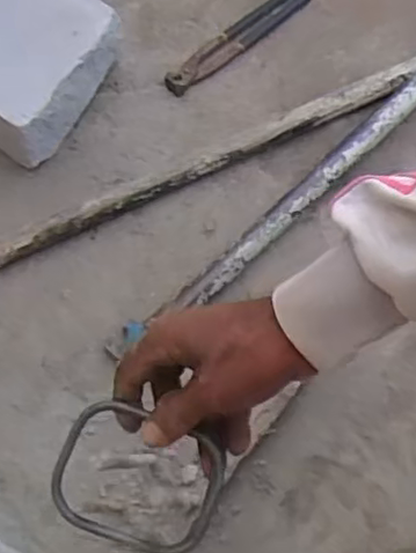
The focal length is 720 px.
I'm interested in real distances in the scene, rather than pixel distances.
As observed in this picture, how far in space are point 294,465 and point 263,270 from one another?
0.675 feet

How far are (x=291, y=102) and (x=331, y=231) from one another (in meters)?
0.19

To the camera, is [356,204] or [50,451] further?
[50,451]

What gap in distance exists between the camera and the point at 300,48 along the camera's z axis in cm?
94.1

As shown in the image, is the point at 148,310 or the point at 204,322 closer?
the point at 204,322

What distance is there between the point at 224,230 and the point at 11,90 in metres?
0.29

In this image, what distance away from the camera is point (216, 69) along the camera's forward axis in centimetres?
92.0

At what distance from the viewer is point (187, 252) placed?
2.695 feet

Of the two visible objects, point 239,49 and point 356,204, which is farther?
point 239,49

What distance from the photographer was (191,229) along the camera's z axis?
833 millimetres

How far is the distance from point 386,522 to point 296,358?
0.43 m

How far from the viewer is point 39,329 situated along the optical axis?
30.88 inches

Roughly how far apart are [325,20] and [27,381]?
24.07 inches

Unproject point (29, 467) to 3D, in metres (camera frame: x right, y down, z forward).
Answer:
(-0.179, 0.191, 0.732)

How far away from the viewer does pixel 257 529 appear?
29.49 inches

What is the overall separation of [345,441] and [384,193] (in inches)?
18.31

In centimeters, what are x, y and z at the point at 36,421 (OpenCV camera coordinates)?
(-17.8, 15.0, 75.1)

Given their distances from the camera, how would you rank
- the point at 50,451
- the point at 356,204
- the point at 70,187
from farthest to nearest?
the point at 70,187 → the point at 50,451 → the point at 356,204

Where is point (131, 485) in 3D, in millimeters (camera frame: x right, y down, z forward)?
(-77, 207, 735)

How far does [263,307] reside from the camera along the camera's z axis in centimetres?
42.4

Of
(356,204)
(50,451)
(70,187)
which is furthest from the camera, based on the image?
(70,187)

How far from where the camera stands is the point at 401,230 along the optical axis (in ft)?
1.25

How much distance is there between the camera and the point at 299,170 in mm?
874
